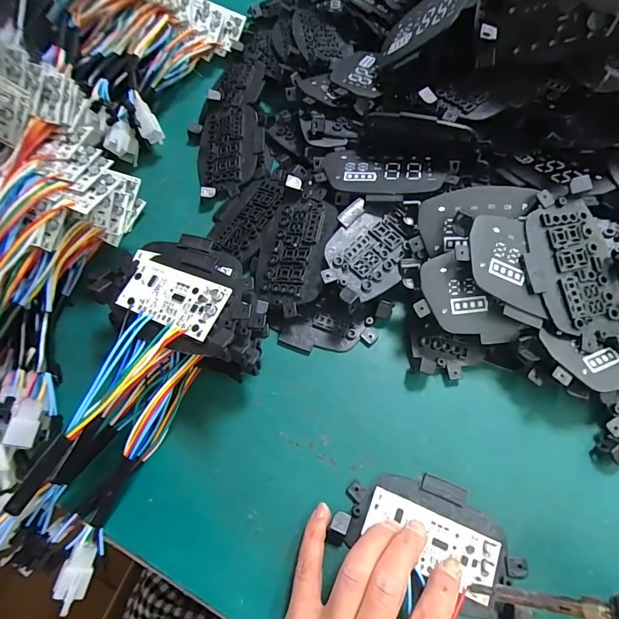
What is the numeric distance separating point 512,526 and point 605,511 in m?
0.061

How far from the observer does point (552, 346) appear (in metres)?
0.265

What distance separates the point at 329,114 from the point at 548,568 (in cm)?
38.8

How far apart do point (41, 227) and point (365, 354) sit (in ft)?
0.853

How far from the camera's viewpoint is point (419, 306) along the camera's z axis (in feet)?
0.919

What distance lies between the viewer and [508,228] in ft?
0.907

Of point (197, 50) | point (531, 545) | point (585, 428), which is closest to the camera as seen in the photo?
point (531, 545)

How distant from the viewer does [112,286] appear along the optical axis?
0.936 ft

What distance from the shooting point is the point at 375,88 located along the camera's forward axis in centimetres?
36.5

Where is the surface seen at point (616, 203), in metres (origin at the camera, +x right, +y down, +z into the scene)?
(0.229, -0.079, 0.293)

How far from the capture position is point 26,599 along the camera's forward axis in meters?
0.836

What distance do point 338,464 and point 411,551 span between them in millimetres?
71

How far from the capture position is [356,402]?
295 millimetres

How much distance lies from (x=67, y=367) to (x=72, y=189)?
5.51 inches

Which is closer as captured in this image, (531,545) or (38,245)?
(531,545)

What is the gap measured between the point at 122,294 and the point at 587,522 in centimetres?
34.4

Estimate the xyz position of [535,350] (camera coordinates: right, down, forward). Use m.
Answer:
(0.155, 0.028, 0.271)

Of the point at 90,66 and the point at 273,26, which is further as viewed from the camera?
the point at 273,26

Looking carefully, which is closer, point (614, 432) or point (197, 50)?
point (614, 432)

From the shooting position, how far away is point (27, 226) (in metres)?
0.288

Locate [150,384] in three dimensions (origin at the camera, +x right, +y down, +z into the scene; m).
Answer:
(-0.111, 0.052, 0.275)

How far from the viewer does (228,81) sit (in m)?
0.430

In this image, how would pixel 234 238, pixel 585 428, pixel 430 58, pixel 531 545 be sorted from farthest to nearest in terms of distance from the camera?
pixel 430 58 > pixel 234 238 > pixel 585 428 > pixel 531 545
